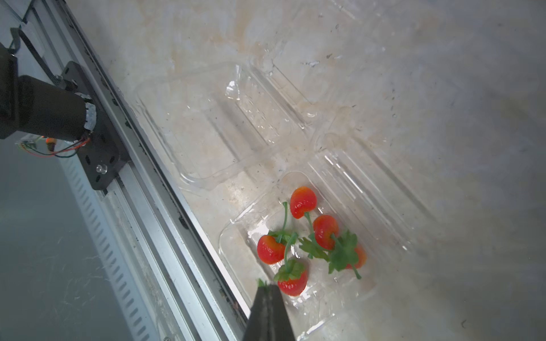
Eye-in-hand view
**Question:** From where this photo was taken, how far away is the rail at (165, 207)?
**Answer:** 225 millimeters

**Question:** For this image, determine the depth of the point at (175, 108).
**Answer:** 227 millimeters

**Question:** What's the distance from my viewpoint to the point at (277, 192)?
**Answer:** 179 millimeters

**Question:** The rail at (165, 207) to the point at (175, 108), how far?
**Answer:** 109 millimeters

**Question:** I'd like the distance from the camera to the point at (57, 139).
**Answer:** 243 millimeters

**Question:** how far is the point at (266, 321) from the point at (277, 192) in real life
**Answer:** 116 millimeters

